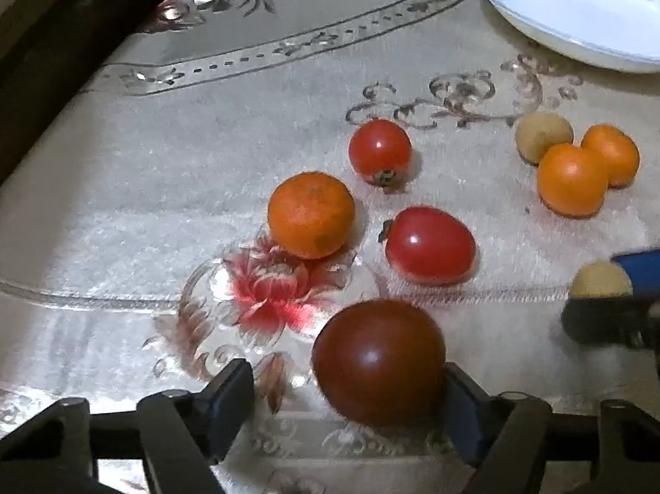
> how far apart the small red tomato seen at (380, 151) and the table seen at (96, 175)
Use cm.
14.6 centimeters
> Which is more close to camera, the oval red tomato seen at (431, 245) or the small red tomato seen at (380, 151)?
the oval red tomato
> Not the pixel distance, the real one: how far is the orange mandarin seen at (311, 215) from the oval red tomato seen at (431, 245)? Use cm.
4.5 centimeters
> What does the small red tomato seen at (380, 151) measure across? Use cm.
2.9 centimeters
> Does the width of the orange mandarin exceed 7 centimeters?
no
> Would the oval red tomato seen at (431, 245) make it through a 7 centimeters-wide passage?
yes
> From where the camera stands, is the white plate or the orange mandarin closer?
the orange mandarin
